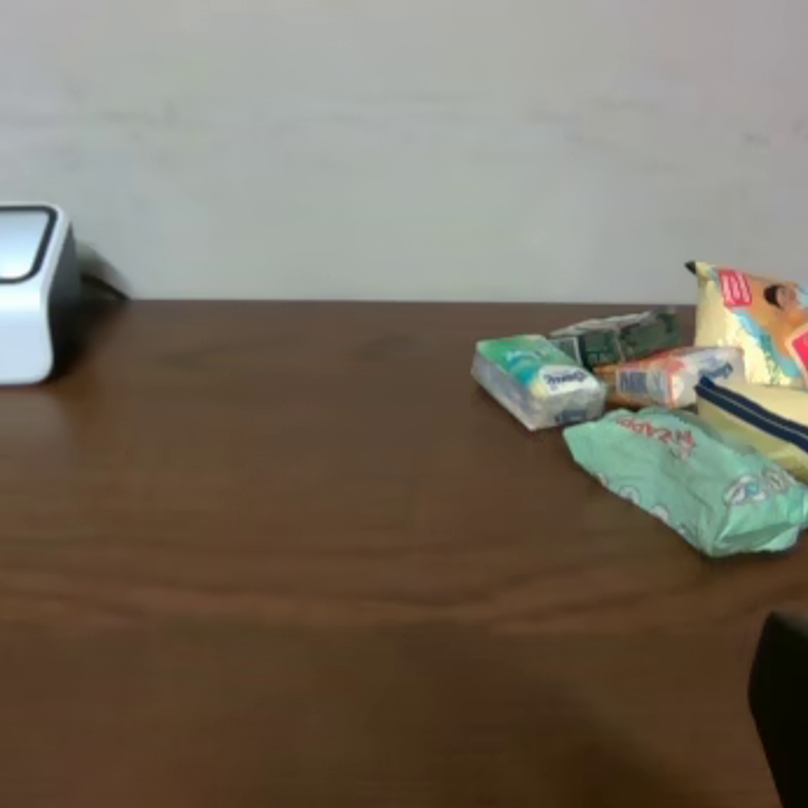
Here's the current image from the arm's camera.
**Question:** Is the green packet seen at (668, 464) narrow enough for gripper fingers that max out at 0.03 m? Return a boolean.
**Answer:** false

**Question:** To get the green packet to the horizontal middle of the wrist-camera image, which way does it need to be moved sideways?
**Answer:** left

